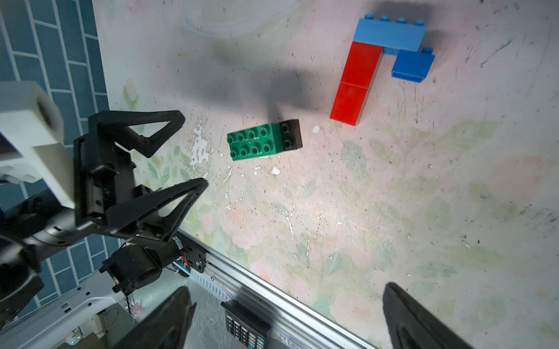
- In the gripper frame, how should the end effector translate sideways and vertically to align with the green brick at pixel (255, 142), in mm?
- Move 33 mm to the left and 24 mm up.
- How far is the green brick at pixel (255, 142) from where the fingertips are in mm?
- I estimate 161 mm.
